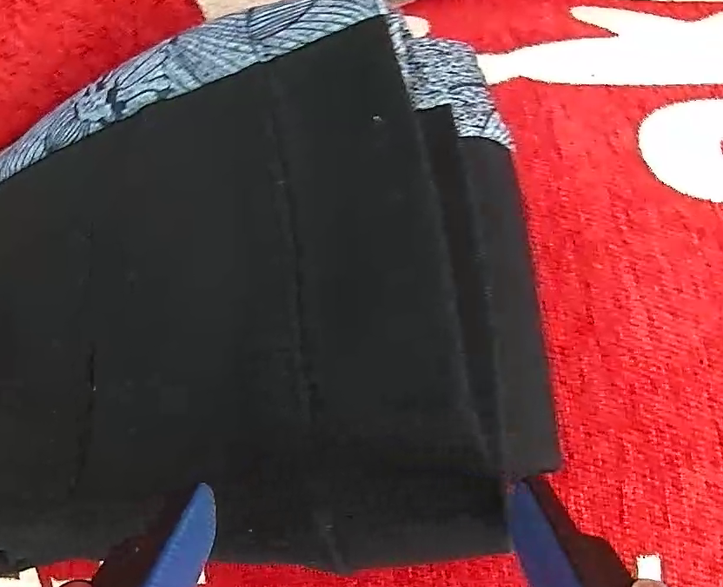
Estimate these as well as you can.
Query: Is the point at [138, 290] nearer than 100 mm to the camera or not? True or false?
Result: False.
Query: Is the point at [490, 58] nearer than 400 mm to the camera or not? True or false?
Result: True.
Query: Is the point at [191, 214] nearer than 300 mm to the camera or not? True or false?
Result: True.
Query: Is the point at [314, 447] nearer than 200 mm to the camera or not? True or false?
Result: True.
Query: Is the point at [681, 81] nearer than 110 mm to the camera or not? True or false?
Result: False.
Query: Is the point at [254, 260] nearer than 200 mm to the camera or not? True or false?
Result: True.
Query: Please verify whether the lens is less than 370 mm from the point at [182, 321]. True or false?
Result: True.
